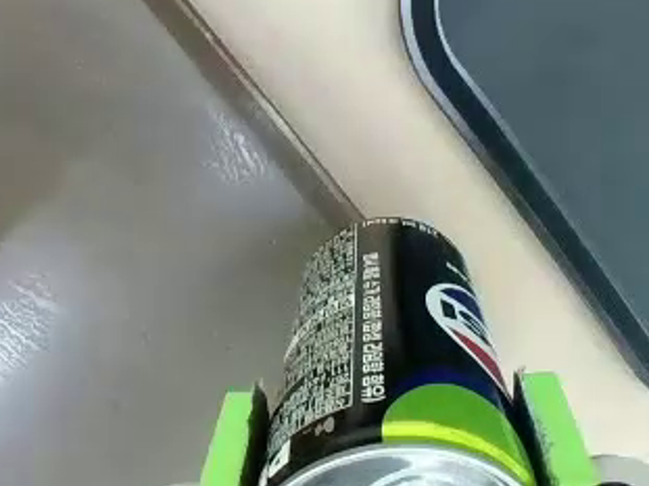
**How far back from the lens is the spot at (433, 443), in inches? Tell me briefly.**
Maybe 4.2 in.

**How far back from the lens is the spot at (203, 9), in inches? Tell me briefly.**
Maybe 11.4 in.

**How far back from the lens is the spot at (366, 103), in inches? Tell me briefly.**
Maybe 11.7 in.

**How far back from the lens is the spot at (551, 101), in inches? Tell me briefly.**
Maybe 11.4 in.

